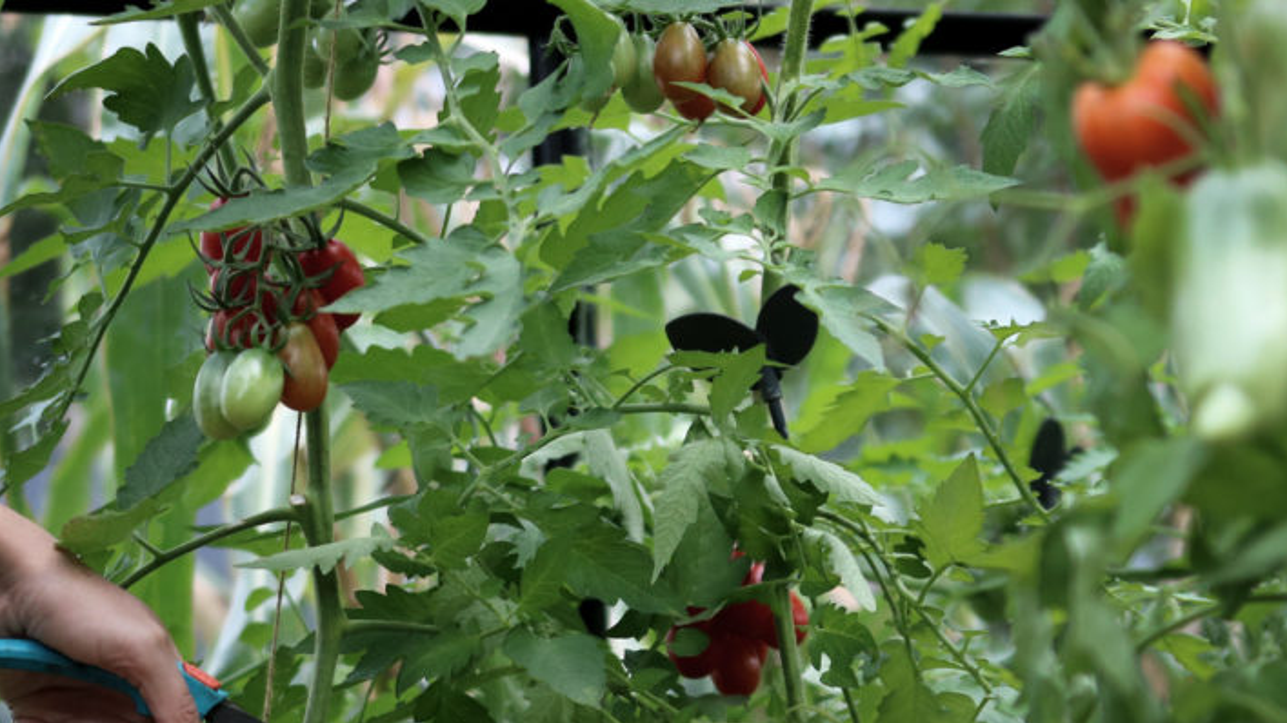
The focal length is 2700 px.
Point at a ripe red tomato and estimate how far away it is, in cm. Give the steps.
Location: (1146, 113)
Edges: (1084, 153), (1209, 69)
Size in the image = sqrt((1209 - 1084)**2 + (153 - 69)**2) = 151 px
Real size ~ 4.8 cm
Distance = focal length * real size / size in the image = 2700 * 4.8 / 151 = 85.8 cm
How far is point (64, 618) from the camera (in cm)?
132.7
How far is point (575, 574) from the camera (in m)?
1.28
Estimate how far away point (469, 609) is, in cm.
130.4
